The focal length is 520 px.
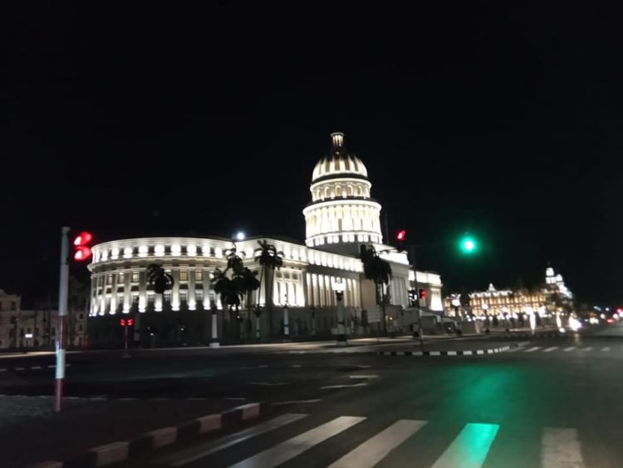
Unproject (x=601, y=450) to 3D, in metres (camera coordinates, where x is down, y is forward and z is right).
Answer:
(3.20, 7.65, 4.28)

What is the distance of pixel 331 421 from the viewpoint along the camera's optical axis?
1020 cm

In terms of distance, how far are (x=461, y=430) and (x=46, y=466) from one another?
21.7ft

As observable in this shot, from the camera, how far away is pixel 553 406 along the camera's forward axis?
1143cm

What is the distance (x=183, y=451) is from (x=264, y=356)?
27668 millimetres

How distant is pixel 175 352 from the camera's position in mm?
48125

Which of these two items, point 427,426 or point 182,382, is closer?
point 427,426

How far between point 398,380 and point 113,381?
10699mm

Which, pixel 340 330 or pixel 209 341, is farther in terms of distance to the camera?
pixel 209 341

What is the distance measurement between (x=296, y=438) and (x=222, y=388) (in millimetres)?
7603

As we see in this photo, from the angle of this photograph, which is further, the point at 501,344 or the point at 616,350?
the point at 501,344

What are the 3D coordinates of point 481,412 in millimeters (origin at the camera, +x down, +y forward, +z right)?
(3760, 10922, 3576)

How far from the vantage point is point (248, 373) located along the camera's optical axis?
2138 cm

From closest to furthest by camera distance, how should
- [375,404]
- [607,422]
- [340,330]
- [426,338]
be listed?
1. [607,422]
2. [375,404]
3. [340,330]
4. [426,338]

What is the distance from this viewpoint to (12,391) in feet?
55.0

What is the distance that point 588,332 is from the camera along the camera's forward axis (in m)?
73.1

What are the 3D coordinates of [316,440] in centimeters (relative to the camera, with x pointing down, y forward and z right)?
(342, 860, 8)

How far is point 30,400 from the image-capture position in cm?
1313

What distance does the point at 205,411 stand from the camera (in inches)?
418

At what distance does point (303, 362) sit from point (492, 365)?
941cm

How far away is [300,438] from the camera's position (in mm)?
8773

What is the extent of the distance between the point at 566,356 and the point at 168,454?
23272 millimetres

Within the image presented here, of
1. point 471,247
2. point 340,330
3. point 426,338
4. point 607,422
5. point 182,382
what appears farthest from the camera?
point 426,338
